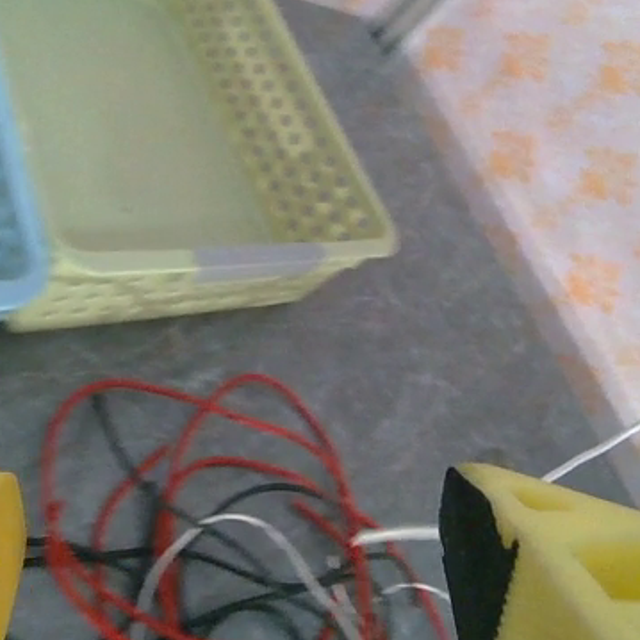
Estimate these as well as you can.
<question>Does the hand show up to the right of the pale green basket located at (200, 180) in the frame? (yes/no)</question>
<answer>yes</answer>
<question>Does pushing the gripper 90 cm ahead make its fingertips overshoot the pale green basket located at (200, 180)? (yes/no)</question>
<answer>yes</answer>
